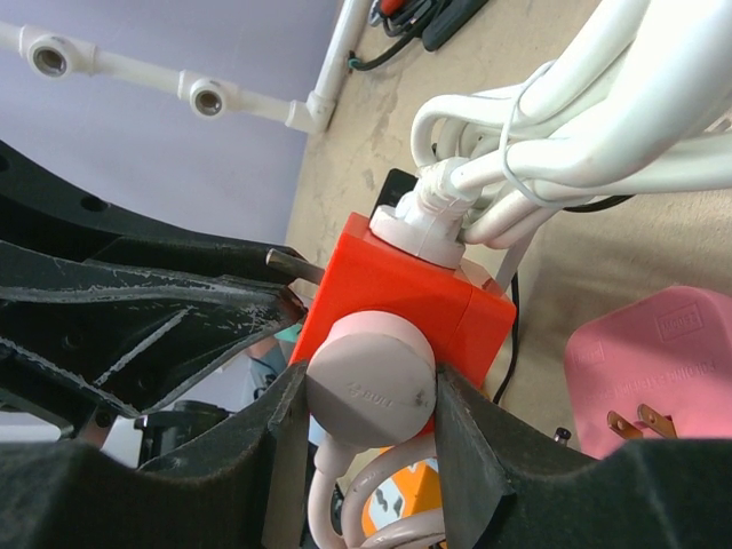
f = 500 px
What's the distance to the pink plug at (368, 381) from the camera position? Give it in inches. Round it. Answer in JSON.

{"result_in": 5}

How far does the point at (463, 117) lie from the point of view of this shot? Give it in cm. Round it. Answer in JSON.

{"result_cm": 13}

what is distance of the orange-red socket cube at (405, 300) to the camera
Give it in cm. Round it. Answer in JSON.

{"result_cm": 15}

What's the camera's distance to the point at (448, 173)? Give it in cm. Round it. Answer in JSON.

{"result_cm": 13}

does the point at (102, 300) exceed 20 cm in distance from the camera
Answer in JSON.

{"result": false}

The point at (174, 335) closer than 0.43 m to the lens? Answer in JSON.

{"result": true}

